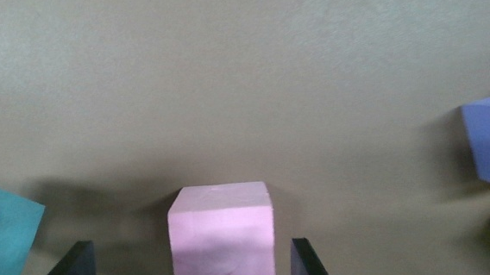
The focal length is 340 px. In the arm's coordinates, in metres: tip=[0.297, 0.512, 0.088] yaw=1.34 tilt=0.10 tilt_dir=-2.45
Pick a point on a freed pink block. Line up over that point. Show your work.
Freed pink block: pixel (220, 224)
Going straight down, the gripper lands at: (199, 226)
Gap right in the picture ≈ 0.012 m
Gap up in the picture ≈ 0.001 m
Picture right, in the arm's axes = (cos(yaw), sin(yaw)) = (cos(1.34), sin(1.34)) = (0.229, 0.973)
Picture up, in the arm's axes = (-sin(yaw), cos(yaw)) = (-0.973, 0.229)
Move = gap right × picture right + gap up × picture up = 0.012 × (0.229, 0.973) + 0.001 × (-0.973, 0.229) = (0.002, 0.012) m
New position = tip + move = (0.297, 0.512) + (0.002, 0.012) = (0.299, 0.524) m
Length of the move = √(0.002² + 0.012²) = 0.012 m
Lined up to begin with (within 0.02 m)? 0.012 < 0.02, so yes
